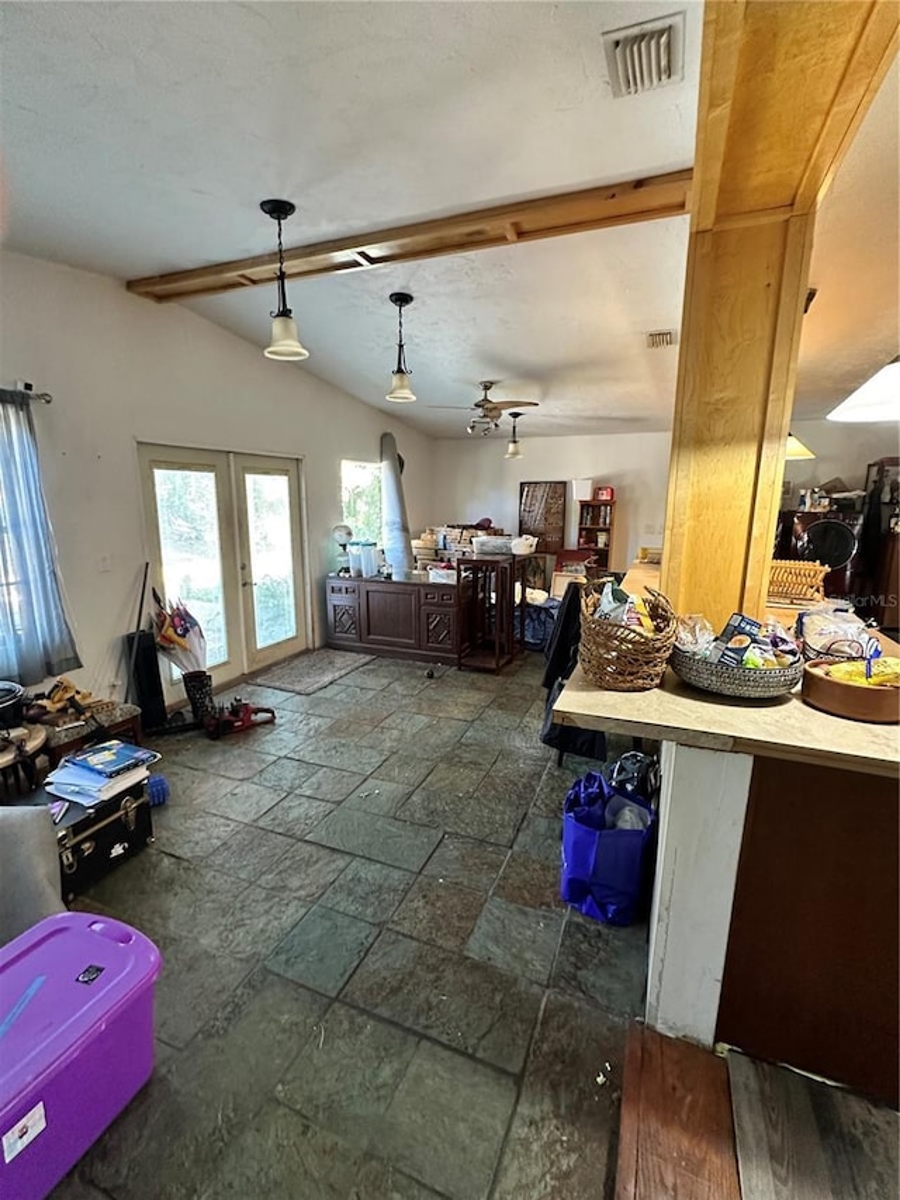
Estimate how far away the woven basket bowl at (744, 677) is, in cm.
121.7
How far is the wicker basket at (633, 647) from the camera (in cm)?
128.0
